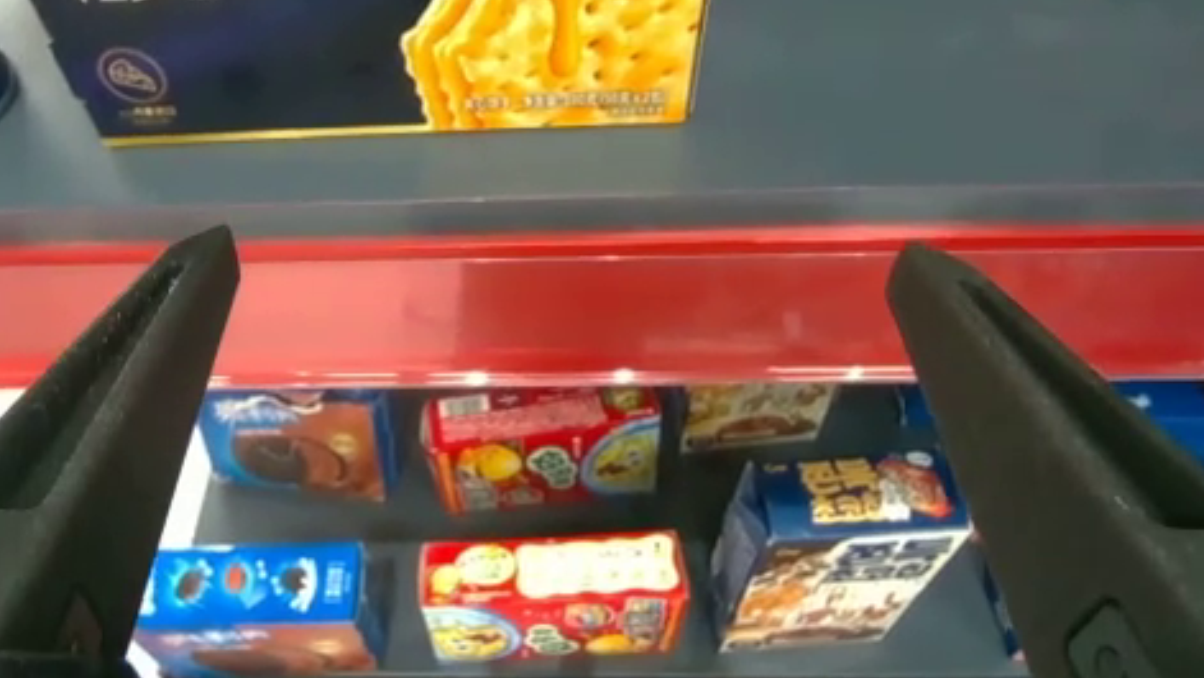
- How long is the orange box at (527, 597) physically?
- 14.4 centimetres
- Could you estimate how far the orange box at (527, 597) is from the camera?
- 45.7 centimetres
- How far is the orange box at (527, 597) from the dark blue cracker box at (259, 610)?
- 14.6 centimetres
